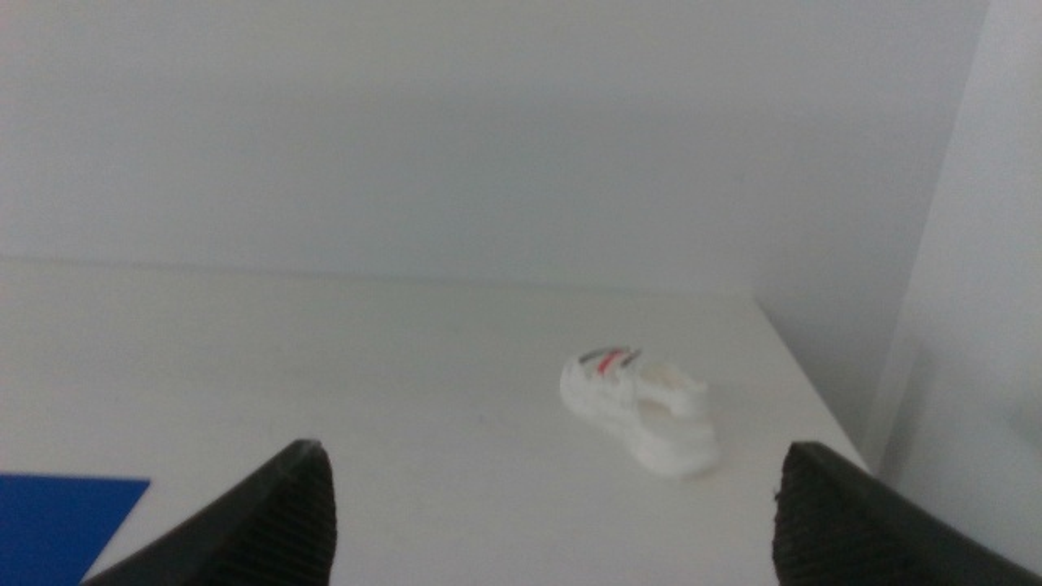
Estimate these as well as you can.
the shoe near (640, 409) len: 10.7 centimetres
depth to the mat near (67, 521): 36.0 centimetres
